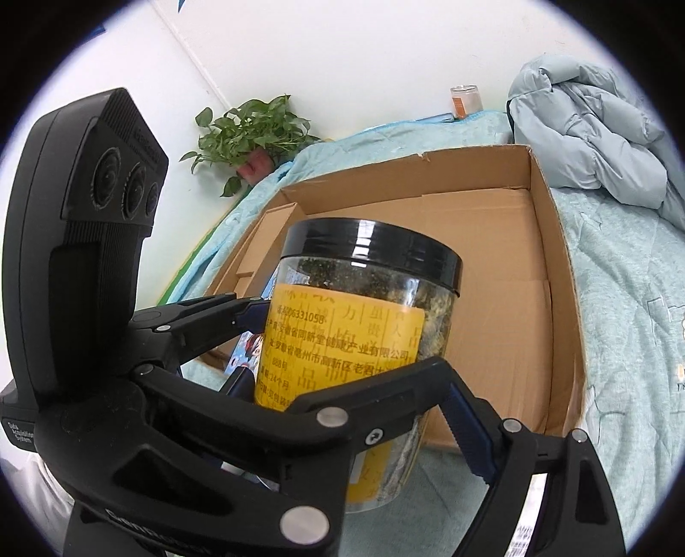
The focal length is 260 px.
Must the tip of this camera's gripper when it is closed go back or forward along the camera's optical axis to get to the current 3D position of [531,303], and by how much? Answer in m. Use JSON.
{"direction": "forward", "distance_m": 0.087}

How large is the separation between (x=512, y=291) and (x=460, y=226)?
5.00 inches

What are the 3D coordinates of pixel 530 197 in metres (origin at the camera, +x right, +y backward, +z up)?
(0.264, -0.286, 0.138)

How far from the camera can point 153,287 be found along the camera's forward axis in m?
0.737

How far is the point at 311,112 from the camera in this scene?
0.816 m

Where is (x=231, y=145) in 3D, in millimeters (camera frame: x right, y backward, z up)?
(-384, -733, 510)

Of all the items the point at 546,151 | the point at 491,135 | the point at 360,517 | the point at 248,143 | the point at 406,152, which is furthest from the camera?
the point at 248,143

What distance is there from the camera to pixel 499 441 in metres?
0.061

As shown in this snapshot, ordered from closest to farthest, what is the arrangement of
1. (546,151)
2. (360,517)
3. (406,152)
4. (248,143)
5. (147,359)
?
(147,359), (360,517), (546,151), (406,152), (248,143)

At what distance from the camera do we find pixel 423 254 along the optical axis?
0.089 metres

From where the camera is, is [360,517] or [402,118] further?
[402,118]

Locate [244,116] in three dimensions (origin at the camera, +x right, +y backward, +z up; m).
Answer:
(-0.350, -0.719, 0.625)

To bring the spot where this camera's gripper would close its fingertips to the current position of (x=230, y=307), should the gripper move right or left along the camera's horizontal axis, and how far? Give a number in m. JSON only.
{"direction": "left", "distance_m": 0.056}

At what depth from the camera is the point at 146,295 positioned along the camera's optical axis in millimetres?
716

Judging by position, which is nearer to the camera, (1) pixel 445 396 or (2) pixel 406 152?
(1) pixel 445 396

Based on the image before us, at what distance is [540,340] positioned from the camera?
0.630 feet

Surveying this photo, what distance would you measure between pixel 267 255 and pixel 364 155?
474mm

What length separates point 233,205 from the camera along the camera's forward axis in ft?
3.260

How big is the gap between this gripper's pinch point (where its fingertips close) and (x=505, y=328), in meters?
0.178

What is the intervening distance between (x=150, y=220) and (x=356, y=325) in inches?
4.06

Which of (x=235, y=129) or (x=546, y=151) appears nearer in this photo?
(x=546, y=151)

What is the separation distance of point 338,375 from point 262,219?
1.442ft

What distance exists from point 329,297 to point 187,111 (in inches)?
45.16

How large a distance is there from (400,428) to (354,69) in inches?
38.17

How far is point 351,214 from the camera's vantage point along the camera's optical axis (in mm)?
466

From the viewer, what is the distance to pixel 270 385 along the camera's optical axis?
99 millimetres

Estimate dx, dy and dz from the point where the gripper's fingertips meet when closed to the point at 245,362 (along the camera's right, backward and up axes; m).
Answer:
(-0.123, -0.172, -0.046)
